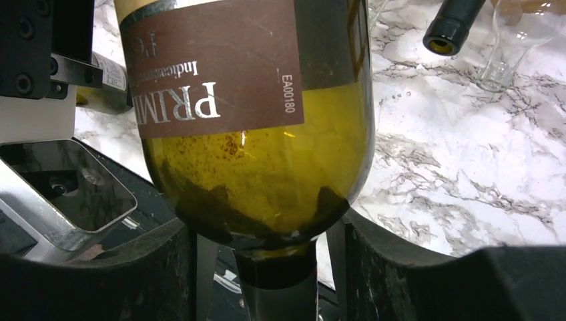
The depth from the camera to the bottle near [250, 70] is 69 millimetres.
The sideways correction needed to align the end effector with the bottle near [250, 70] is 3 millimetres to the left.
